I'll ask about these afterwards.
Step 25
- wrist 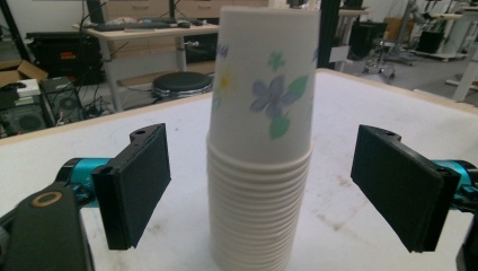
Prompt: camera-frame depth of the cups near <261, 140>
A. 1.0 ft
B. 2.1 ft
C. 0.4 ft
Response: C. 0.4 ft

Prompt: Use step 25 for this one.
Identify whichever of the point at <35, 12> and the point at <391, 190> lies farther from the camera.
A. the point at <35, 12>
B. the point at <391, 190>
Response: A. the point at <35, 12>

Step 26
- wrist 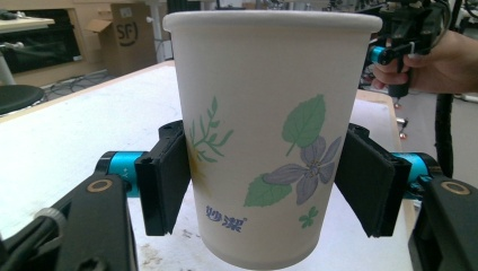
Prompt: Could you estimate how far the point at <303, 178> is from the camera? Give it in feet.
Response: 0.2 ft

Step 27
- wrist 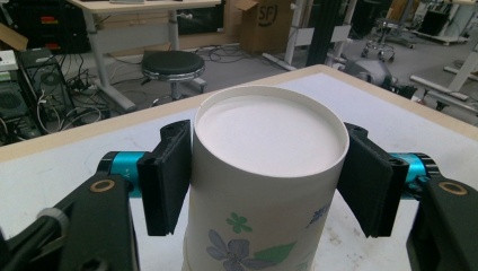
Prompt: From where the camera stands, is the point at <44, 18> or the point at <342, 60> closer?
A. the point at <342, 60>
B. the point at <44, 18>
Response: B. the point at <44, 18>

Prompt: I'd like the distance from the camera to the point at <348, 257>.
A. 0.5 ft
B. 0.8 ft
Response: B. 0.8 ft

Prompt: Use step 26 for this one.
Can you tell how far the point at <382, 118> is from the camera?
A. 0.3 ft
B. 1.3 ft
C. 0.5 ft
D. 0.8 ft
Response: B. 1.3 ft

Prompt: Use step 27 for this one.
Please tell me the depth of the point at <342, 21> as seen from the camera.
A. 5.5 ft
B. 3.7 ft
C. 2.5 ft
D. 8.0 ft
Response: D. 8.0 ft

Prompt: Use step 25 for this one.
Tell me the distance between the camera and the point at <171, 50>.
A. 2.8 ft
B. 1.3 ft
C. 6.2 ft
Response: C. 6.2 ft

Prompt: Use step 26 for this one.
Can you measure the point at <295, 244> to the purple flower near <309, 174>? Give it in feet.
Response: 0.1 ft

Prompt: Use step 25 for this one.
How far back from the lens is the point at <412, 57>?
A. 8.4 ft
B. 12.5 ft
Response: B. 12.5 ft

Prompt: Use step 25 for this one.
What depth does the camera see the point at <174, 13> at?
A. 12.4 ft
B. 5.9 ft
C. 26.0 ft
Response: B. 5.9 ft

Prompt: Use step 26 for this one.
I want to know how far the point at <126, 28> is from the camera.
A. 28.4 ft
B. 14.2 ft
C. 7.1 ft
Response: C. 7.1 ft

